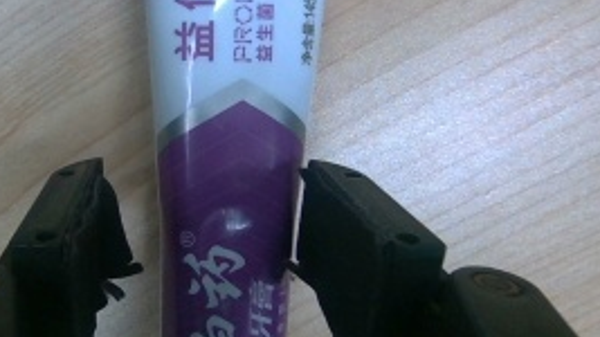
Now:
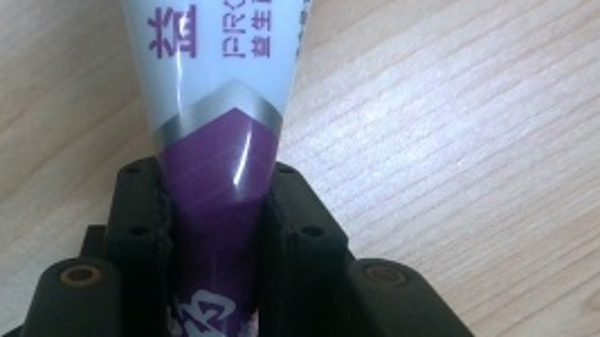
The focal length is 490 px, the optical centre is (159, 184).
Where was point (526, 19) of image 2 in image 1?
[574, 37]
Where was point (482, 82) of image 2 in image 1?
[517, 107]
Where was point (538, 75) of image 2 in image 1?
[585, 100]
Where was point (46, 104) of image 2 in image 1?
[39, 122]
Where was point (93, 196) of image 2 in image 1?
hidden
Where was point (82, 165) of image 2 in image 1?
hidden
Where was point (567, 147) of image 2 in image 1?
out of view
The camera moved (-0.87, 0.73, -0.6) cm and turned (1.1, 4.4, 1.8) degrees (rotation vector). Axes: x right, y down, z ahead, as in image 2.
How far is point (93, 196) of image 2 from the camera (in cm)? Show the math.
In image 1: hidden, so can't triangulate
Depth ≈ 13.2 cm
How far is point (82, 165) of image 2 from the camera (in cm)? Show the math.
In image 1: hidden, so can't triangulate
Depth ≈ 13.0 cm
